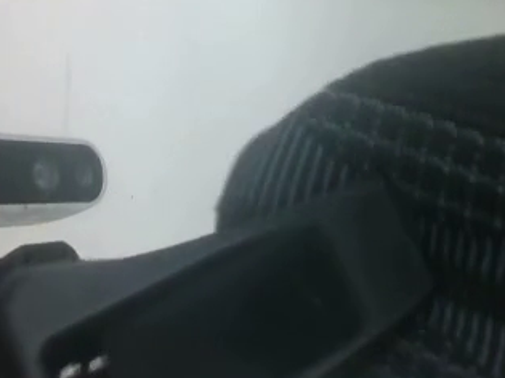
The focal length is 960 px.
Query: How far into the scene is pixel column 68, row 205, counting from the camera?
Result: 26.6 centimetres.
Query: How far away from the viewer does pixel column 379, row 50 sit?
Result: 48.6 centimetres.
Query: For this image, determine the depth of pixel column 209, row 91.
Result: 59.2 centimetres.
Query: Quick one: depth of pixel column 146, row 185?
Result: 63.2 centimetres.
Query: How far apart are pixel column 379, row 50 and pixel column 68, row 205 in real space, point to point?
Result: 25.9 centimetres.
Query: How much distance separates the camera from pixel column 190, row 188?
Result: 59.5 centimetres.
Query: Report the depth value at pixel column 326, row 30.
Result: 51.7 centimetres.
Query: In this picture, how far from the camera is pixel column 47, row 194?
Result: 25.8 centimetres.
